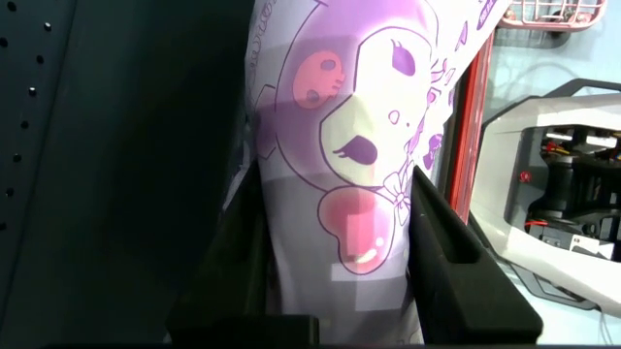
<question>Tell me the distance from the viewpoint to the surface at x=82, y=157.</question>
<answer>9.5 inches.</answer>
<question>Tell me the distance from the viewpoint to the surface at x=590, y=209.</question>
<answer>30.4 inches.</answer>
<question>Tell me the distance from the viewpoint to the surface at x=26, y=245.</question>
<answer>9.5 inches.</answer>
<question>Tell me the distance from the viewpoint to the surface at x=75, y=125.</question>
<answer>9.5 inches.</answer>
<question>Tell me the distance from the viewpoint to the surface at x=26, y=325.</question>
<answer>9.4 inches.</answer>
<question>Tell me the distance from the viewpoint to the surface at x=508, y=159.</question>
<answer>33.1 inches.</answer>
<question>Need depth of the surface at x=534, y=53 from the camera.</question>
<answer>38.5 inches.</answer>
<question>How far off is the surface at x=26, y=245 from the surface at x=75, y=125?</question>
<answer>3.8 inches.</answer>
